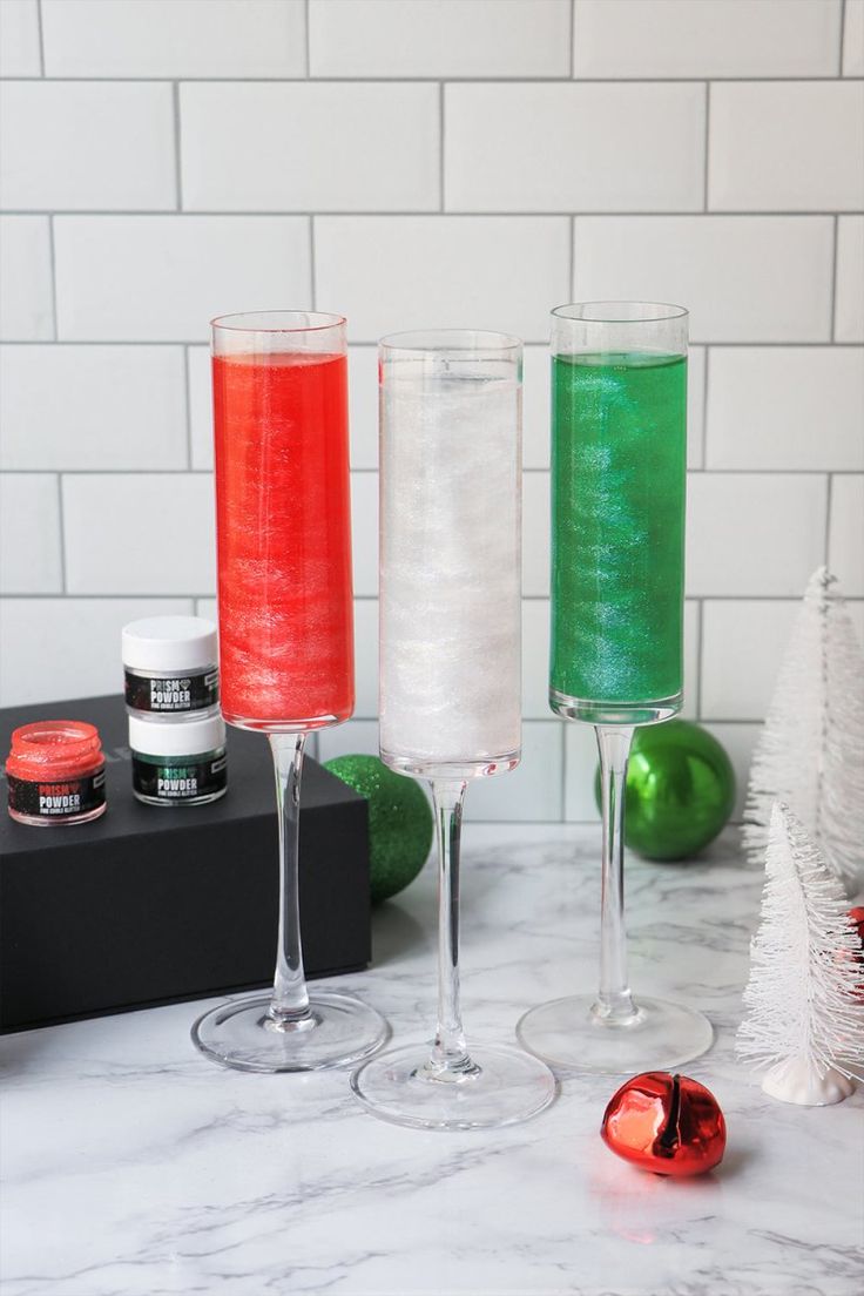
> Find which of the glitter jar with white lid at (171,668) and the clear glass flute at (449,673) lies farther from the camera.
glitter jar with white lid
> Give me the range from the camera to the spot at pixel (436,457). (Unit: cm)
76.8
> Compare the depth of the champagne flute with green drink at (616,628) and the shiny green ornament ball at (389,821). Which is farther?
shiny green ornament ball
